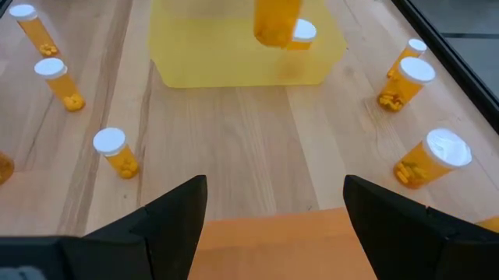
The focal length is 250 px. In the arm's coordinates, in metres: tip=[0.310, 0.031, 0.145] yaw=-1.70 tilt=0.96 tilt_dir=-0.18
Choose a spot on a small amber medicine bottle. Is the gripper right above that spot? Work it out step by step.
Small amber medicine bottle: at (26, 22)
Going straight down, the gripper lands at: (249, 253)
Error right in the image ≈ -0.280 m
Error up in the image ≈ 0.246 m
Image right, in the arm's axes = (cos(yaw), sin(yaw)) = (cos(-1.70), sin(-1.70)) = (-0.129, -0.992)
Image up, in the arm's axes = (-sin(yaw), cos(yaw)) = (0.992, -0.129)
Move = error right * image right + error up * image up = -0.280 * (-0.129, -0.992) + 0.246 * (0.992, -0.129) = (0.280, 0.246) m
Goal = tip + move = (0.310, 0.031) + (0.280, 0.246) = (0.590, 0.277) m
Length of the move = sqrt(0.280^2 + 0.246^2) = 0.373 m
Lined up (within 0.02 m)? 0.373 >= 0.02, so no
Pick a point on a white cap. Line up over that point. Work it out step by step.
White cap: at (110, 138)
Going straight down, the gripper lands at: (249, 253)
Error right in the image ≈ -0.130 m
Error up in the image ≈ 0.081 m
Image right, in the arm's axes = (cos(yaw), sin(yaw)) = (cos(-1.70), sin(-1.70)) = (-0.129, -0.992)
Image up, in the arm's axes = (-sin(yaw), cos(yaw)) = (0.992, -0.129)
Move = error right * image right + error up * image up = -0.130 * (-0.129, -0.992) + 0.081 * (0.992, -0.129) = (0.097, 0.119) m
Goal = tip + move = (0.310, 0.031) + (0.097, 0.119) = (0.407, 0.150) m
Length of the move = sqrt(0.097^2 + 0.119^2) = 0.154 m
Lined up to begin with (within 0.02 m)? 0.154 >= 0.02, so no
